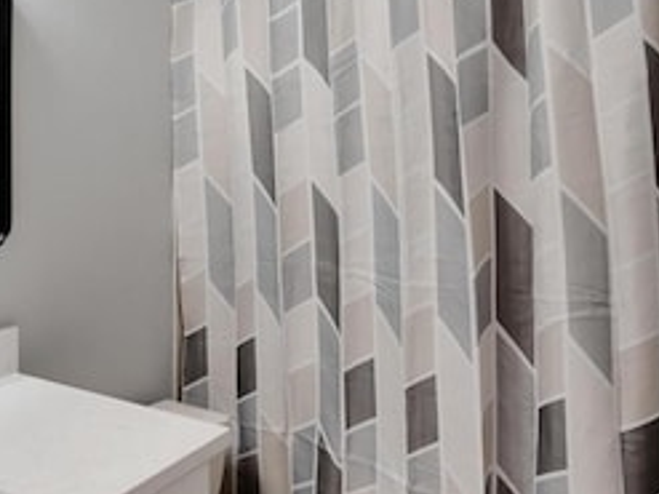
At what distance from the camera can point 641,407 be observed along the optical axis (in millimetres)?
1582

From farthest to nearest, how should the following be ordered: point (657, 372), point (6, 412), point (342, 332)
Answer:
point (342, 332) → point (657, 372) → point (6, 412)

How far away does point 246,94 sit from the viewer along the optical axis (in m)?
1.93

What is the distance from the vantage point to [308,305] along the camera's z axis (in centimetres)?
193

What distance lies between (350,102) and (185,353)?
863 mm

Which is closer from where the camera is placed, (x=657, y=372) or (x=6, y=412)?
(x=6, y=412)

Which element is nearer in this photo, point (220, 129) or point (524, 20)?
point (524, 20)

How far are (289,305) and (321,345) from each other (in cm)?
13

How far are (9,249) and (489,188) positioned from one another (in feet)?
3.57

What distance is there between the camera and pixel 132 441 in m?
1.19

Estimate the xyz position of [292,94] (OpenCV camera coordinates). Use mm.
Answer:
(-109, -403, 1891)

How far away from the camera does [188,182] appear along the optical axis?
2.03 m

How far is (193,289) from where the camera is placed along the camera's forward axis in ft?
6.76

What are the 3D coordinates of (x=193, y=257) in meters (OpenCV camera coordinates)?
(-0.40, 0.03, 2.05)

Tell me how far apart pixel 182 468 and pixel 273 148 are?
1.00m

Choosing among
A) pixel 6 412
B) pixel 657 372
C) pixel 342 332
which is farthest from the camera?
pixel 342 332

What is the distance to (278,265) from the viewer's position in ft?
6.41

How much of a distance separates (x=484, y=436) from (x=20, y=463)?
3.38 feet

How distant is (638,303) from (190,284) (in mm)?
1112

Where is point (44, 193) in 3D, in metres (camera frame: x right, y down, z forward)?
(-0.67, -0.13, 1.61)

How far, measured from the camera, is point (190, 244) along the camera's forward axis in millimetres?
2052

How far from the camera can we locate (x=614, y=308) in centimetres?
158

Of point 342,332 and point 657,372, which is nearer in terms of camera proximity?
point 657,372
